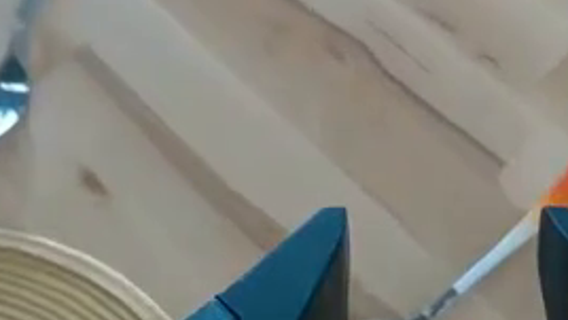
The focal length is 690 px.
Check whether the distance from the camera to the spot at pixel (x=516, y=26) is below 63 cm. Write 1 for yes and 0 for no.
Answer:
1
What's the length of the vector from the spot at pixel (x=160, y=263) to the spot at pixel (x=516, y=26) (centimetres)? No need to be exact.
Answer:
roughly 22 cm
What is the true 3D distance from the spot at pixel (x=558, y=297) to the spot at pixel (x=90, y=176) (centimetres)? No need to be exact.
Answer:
Approximately 32 cm.
